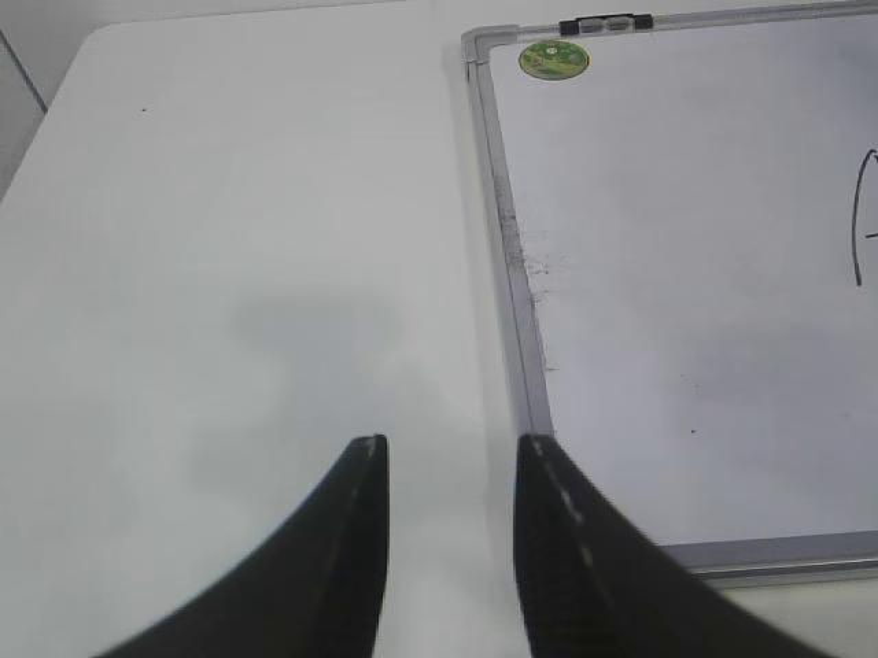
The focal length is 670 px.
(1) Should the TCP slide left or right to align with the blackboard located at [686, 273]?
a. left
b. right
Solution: b.
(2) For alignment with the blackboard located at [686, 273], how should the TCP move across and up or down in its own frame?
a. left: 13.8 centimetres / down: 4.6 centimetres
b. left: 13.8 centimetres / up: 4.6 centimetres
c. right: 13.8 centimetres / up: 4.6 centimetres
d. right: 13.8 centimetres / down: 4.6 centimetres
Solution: d.
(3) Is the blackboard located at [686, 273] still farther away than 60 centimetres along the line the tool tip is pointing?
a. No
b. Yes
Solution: a.
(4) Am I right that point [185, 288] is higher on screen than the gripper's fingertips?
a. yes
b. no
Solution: a.
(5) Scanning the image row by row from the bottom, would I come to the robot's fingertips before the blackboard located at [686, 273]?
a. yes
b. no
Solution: a.
